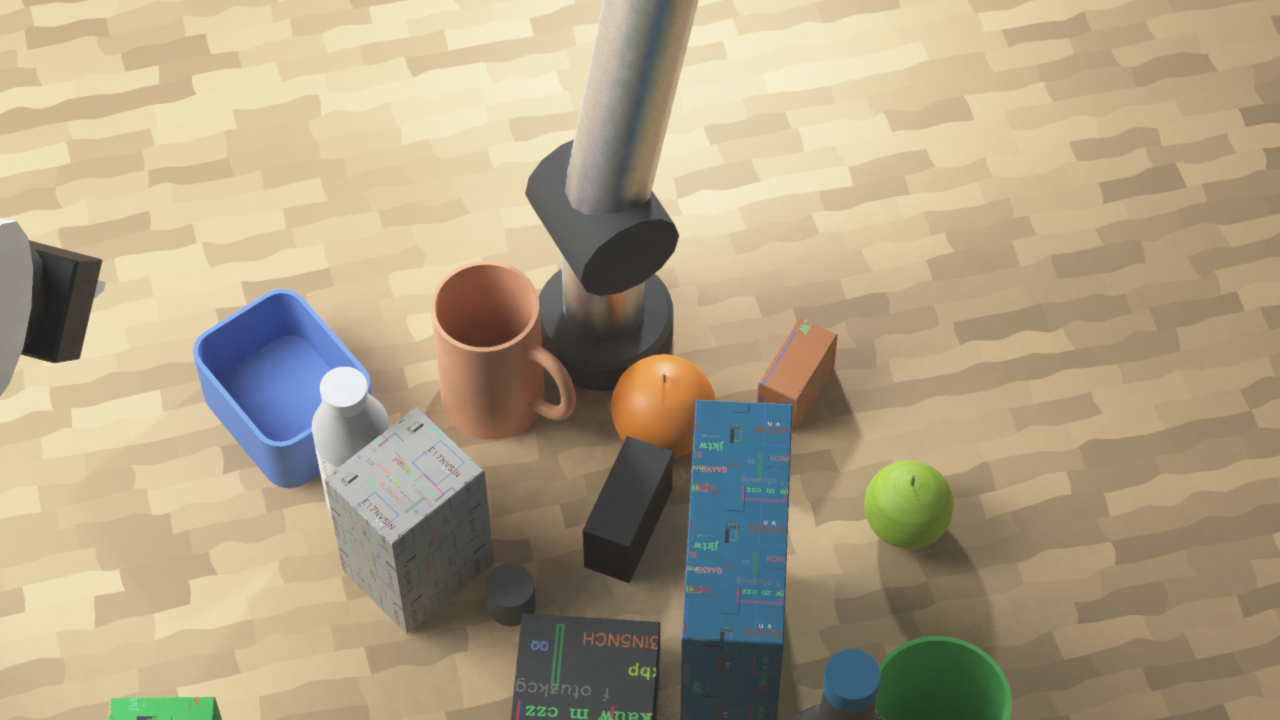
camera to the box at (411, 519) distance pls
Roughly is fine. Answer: It's 1.8 metres away.
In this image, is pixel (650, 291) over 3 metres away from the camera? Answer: no
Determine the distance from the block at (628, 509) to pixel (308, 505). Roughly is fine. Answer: It's about 0.2 metres.
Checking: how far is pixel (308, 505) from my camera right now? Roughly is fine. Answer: I'd estimate 1.9 metres.
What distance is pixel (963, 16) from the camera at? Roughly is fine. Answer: It's roughly 2.1 metres from the lens.
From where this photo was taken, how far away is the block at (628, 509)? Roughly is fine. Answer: 1.8 metres, roughly.
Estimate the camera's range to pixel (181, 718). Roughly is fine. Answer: Somewhere near 1.6 metres.
